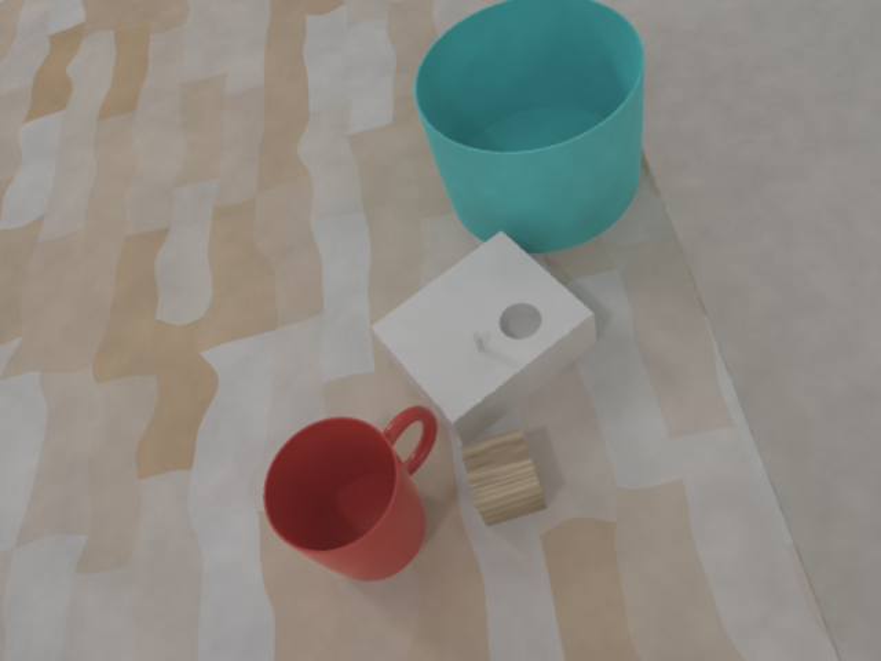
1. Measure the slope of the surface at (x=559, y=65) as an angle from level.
Approximately 88°.
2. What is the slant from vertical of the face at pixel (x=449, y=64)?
Approximately 1°.
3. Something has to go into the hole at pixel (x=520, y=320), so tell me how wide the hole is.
Approximately 29 millimetres.
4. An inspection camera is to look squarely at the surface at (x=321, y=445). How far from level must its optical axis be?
Approximately 2°.
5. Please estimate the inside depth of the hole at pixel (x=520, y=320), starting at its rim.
Approximately 15 millimetres.
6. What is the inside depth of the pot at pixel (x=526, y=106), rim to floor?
Approximately 107 millimetres.
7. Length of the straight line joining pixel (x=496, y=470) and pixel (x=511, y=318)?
Approximately 118 millimetres.
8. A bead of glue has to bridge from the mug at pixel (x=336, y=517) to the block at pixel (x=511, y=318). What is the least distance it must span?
Approximately 7 millimetres.
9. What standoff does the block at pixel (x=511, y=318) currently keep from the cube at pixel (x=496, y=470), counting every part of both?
Approximately 18 millimetres.
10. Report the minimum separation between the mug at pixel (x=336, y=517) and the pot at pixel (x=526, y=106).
Approximately 161 millimetres.
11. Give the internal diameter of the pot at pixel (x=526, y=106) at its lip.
Approximately 157 millimetres.
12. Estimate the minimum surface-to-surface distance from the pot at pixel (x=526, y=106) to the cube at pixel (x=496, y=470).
Approximately 161 millimetres.
